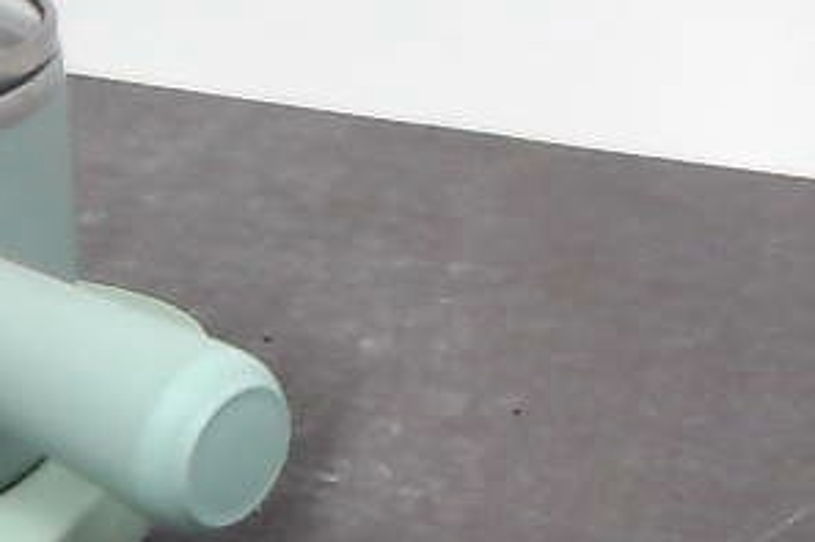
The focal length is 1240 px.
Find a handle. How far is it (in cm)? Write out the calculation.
Pixel: (111, 381)
Edges: (28, 440), (115, 293)
Size in the image = √((115 − 28)² + (440 − 293)²) = 171 px
Physical size ≈ 2.9 cm
Depth = focal length × physical size ÷ size in the image = 1240 × 2.9 ÷ 171 = 21.0 cm
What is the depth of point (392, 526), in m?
0.378
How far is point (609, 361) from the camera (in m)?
0.488
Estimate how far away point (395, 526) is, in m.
0.378
